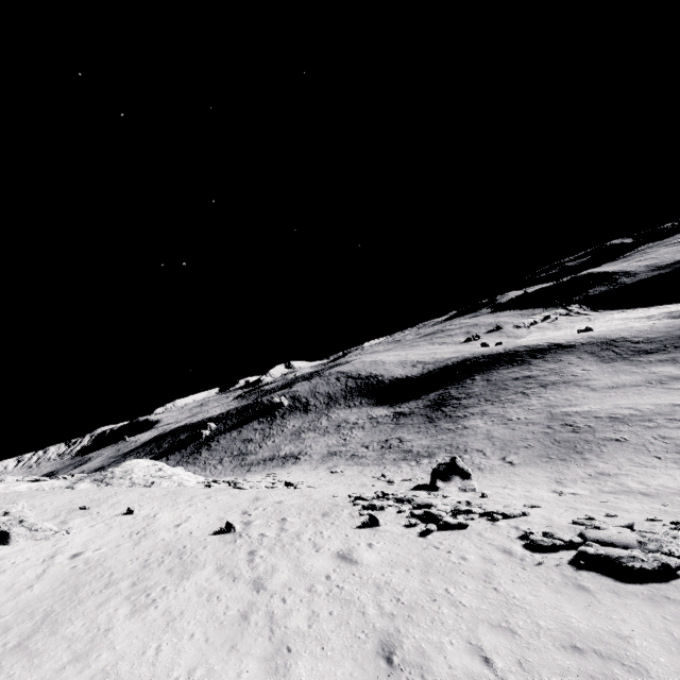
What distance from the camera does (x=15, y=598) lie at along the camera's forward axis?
11.1 metres

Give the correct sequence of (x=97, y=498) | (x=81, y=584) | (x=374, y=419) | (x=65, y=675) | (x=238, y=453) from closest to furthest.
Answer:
1. (x=65, y=675)
2. (x=81, y=584)
3. (x=97, y=498)
4. (x=374, y=419)
5. (x=238, y=453)

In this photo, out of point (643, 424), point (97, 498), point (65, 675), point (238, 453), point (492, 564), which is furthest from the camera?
point (238, 453)

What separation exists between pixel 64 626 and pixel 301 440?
64.0 meters

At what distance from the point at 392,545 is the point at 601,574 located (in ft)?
21.7

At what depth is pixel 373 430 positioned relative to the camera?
6281 centimetres

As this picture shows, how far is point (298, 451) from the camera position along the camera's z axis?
64688mm

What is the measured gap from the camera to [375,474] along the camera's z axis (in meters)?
34.9

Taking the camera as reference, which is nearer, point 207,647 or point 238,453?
point 207,647

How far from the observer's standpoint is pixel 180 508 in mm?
20469

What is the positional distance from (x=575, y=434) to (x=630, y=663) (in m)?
27.9

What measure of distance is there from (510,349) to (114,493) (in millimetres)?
76071

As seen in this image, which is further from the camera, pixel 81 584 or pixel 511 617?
pixel 81 584

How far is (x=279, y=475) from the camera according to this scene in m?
46.2

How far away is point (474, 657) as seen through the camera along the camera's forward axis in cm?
748

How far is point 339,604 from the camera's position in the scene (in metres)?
9.76

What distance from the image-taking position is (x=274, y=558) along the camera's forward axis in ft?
41.8

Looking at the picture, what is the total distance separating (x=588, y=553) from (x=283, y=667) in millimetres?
9601

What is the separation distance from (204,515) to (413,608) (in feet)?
44.6

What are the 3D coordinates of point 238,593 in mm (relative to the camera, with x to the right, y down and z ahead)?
(-3190, 7966, 10688)

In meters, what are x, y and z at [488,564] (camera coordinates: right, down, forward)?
(4.85, 7.35, 11.12)

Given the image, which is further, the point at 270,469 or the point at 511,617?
the point at 270,469

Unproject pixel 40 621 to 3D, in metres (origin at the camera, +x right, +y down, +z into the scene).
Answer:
(-8.69, 8.16, 9.88)
